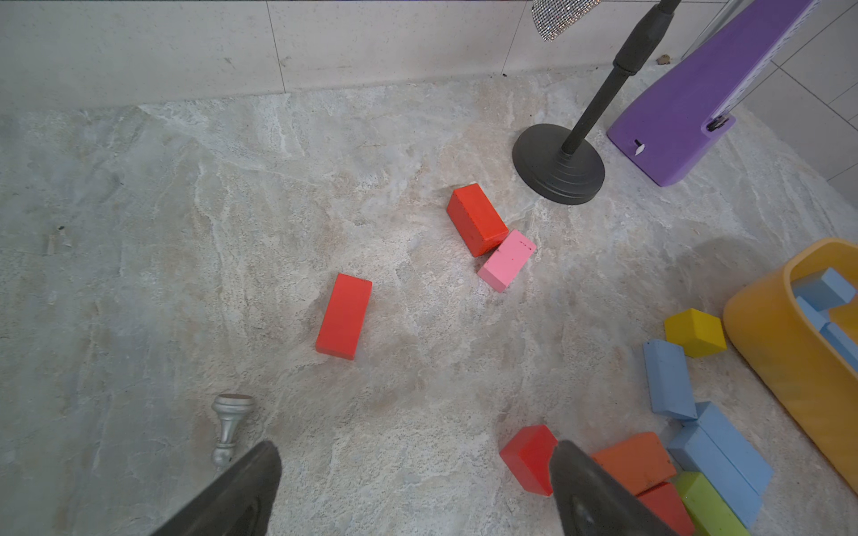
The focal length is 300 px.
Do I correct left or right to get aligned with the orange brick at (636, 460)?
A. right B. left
A
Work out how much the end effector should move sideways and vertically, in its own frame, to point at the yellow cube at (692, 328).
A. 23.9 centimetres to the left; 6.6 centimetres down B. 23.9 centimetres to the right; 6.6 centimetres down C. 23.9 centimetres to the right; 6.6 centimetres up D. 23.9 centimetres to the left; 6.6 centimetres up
B
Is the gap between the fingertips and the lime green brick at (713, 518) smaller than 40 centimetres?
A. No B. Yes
B
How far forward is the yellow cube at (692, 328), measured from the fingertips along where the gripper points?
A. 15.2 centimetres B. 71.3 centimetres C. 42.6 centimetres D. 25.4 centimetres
A
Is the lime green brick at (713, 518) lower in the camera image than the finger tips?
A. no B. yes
B
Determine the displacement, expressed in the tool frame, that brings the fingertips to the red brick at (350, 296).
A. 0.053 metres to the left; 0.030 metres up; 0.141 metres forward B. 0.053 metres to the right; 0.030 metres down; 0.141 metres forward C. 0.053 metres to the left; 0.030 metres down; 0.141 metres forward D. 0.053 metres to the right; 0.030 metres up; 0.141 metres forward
C
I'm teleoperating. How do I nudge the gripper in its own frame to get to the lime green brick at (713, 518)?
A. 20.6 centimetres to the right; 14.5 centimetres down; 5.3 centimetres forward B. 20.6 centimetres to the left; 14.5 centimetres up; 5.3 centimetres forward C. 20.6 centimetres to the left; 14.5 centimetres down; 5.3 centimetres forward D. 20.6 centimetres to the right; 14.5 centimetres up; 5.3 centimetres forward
A
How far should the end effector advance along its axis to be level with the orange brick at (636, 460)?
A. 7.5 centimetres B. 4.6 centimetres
A
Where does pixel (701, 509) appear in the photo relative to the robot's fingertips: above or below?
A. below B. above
A
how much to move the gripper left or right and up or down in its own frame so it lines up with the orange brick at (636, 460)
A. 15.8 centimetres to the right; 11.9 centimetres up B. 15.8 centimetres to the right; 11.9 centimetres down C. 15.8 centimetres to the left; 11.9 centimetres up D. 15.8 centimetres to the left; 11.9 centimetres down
B
